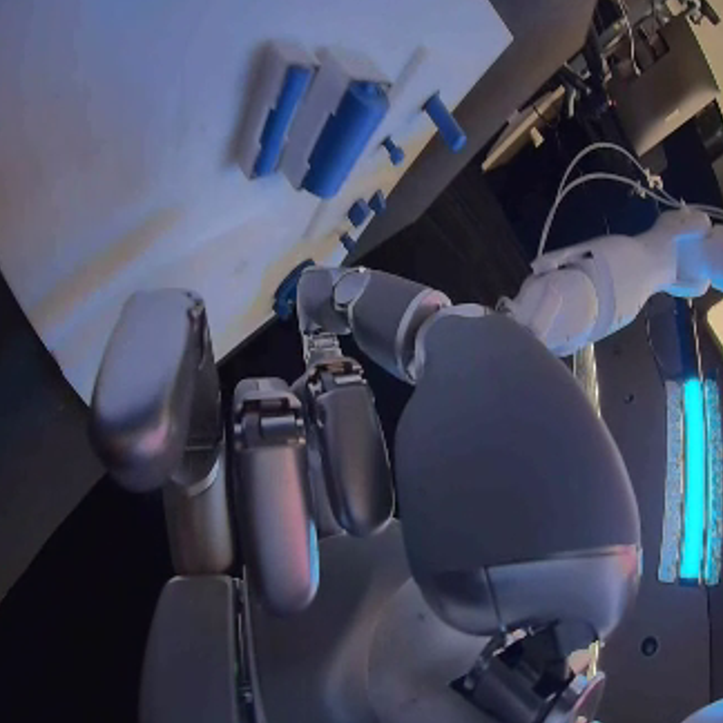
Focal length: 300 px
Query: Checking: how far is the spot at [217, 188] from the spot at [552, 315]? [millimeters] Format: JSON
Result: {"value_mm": 330}
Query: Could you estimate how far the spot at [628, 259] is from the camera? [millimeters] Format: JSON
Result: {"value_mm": 292}
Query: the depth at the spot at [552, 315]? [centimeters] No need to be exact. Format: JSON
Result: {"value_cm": 29}
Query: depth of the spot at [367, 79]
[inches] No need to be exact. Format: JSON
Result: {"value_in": 5}
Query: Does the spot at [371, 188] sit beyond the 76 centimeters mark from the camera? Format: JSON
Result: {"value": false}
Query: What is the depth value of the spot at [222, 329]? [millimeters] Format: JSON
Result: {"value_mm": 292}
